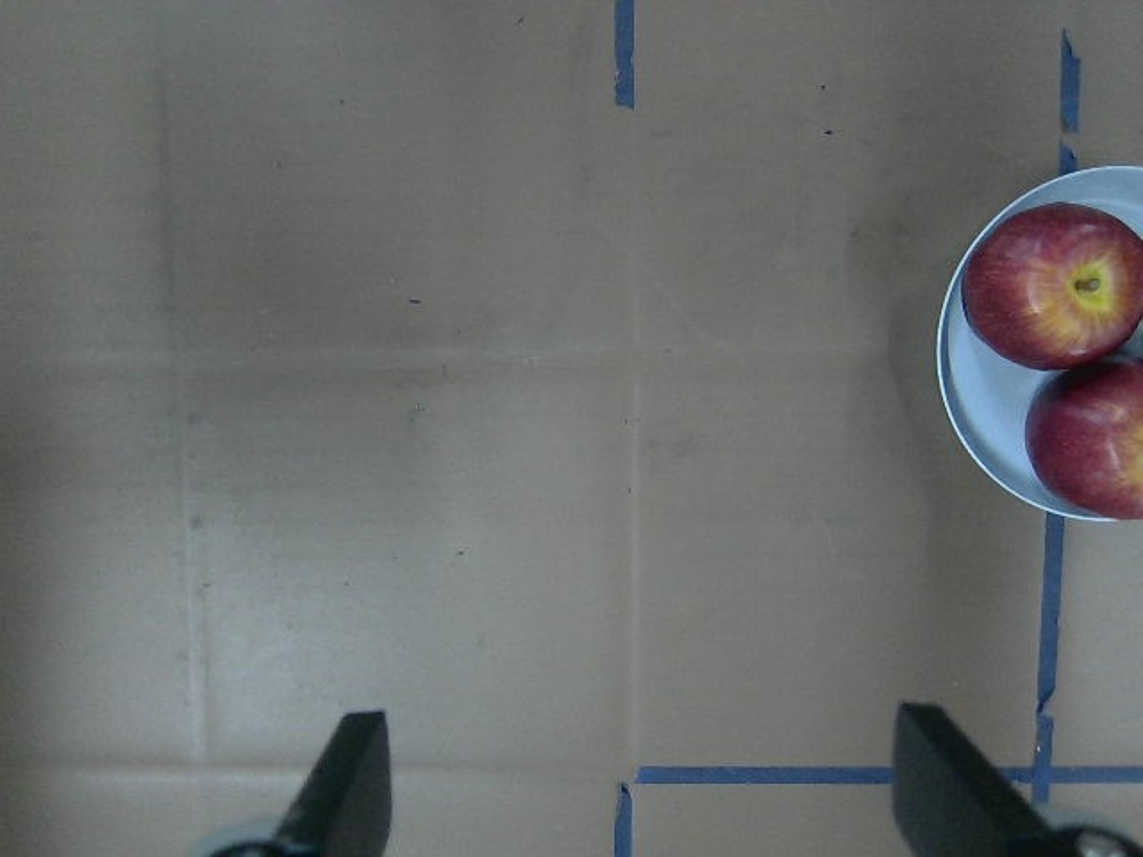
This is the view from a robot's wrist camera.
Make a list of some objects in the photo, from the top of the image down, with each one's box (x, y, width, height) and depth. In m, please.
- white bowl: [936, 166, 207, 355], 0.441 m
- red apple: [963, 202, 180, 168], 0.376 m
- red apple: [1025, 355, 118, 165], 0.393 m

